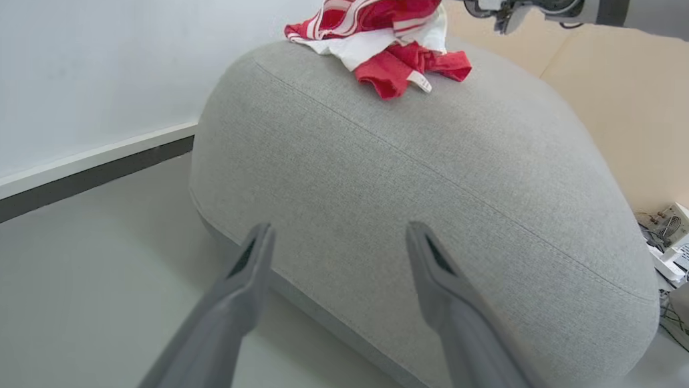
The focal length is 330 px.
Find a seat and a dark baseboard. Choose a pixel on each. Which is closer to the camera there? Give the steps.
Seat: pixel (439, 171), depth ≈ 31.1 cm
Dark baseboard: pixel (38, 192), depth ≈ 47.0 cm
Compare the depths: 31.1 < 47.0
Closer to the camera: seat
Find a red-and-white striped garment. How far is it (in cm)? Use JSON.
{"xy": [385, 24], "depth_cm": 37.1}
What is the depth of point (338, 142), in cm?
32.5
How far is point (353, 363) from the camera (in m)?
0.481
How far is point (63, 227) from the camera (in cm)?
47.9
